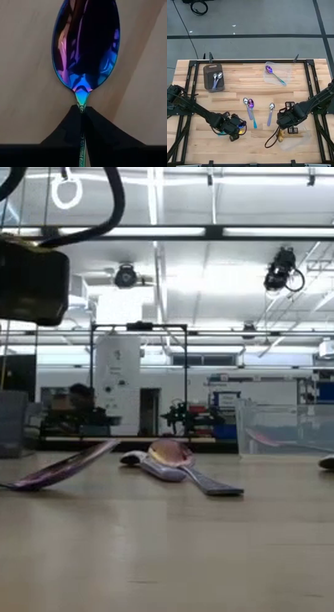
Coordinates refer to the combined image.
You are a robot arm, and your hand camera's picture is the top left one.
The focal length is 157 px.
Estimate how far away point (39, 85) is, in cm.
9.9
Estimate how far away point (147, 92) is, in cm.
10.4
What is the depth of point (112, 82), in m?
0.10
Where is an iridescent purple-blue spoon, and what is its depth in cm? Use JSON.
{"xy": [85, 45], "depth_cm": 9.6}
